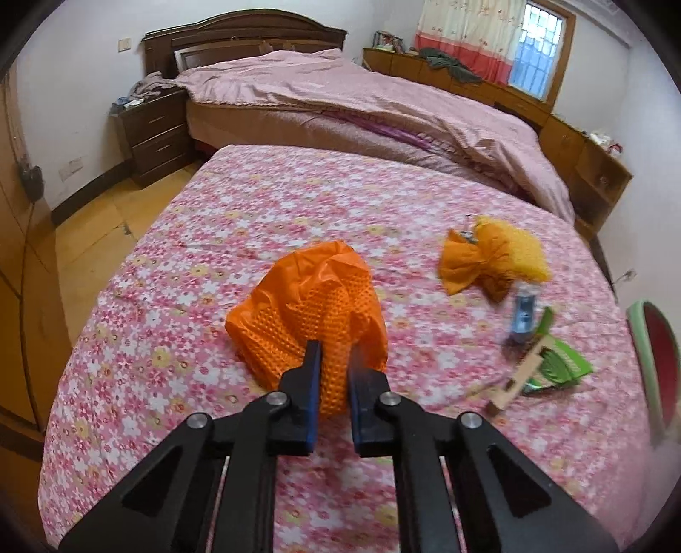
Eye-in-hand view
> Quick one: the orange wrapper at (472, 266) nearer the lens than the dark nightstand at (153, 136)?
Yes.
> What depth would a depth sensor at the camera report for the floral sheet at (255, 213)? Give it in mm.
212 mm.
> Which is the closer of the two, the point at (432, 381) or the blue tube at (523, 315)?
The point at (432, 381).
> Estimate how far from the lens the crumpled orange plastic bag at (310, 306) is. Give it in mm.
121 mm.
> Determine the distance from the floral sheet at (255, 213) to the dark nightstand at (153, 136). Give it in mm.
1472 mm.
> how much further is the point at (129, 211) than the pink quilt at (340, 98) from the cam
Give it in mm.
272 mm.
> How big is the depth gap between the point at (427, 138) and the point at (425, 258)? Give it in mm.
459 mm.
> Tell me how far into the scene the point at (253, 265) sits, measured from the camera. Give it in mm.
174 mm.
